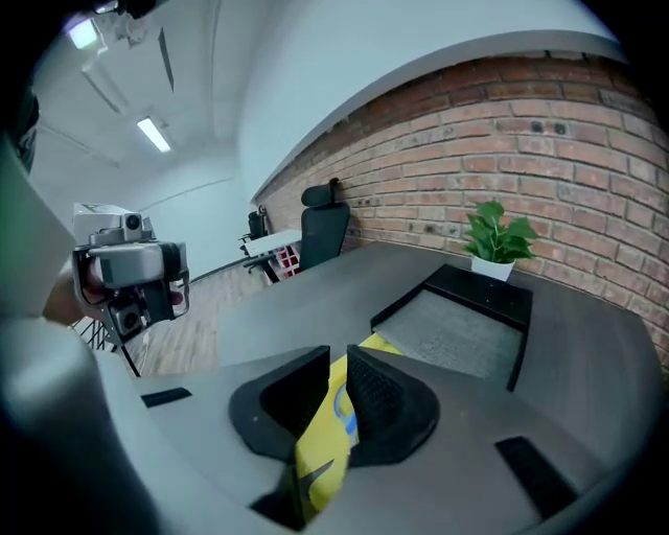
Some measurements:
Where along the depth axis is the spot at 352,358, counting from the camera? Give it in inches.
3.7
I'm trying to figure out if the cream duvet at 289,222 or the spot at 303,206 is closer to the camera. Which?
not in frame
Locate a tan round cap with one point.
can't see any tan round cap
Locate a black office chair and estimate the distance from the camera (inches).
322,235, 36.3 inches
